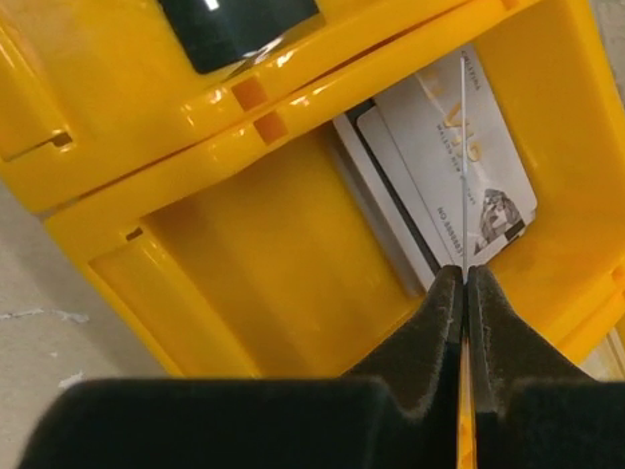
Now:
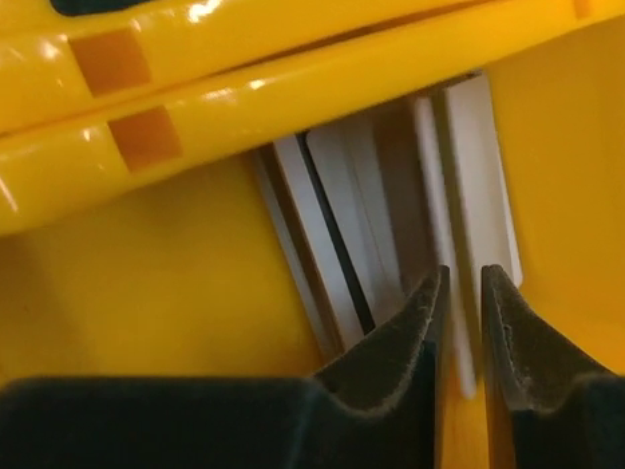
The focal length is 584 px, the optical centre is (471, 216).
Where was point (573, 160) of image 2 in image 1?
[548, 104]
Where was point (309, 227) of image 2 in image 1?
[370, 183]
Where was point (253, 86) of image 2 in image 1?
[316, 92]
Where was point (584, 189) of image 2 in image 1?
[561, 124]
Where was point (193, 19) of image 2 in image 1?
[279, 65]
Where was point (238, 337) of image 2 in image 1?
[338, 266]
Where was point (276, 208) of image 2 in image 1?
[347, 175]
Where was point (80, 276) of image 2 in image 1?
[236, 234]
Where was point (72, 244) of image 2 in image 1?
[228, 215]
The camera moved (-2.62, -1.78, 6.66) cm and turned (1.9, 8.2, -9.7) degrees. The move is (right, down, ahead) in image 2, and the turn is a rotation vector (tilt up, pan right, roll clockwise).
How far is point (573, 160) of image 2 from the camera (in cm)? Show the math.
Match in image 1: (548, 104)
Lens distortion: small
Without the rotation = (548, 104) rotated by (-1.9, -8.2, 9.7) degrees = (480, 132)
Shift in x = 480 − 573 = -93 px
Pixels from centre = 480 − 471 = 9 px
Depth = (focal length × move right − pixels from centre × move ahead) / shift = (584 × (-2.62) − 9 × 6.66) / (-93) = (-1530.08 − 59.94) / (-93) = -1590.02 / (-93) = 17.1 cm
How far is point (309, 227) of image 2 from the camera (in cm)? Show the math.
Match in image 1: (370, 183)
Lens distortion: small
Without the rotation = (370, 183) rotated by (-1.9, -8.2, 9.7) degrees = (287, 177)
Shift in y = 177 − 227 = -50 px
Pixels from centre = 177 − 216 = -39 px
Depth = (focal length × move down − pixels from centre × move ahead) / shift = (584 × (-1.78) − (-39) × 6.66) / (-50) = (-1039.52 − (-259.74)) / (-50) = -779.78 / (-50) = 15.6 cm
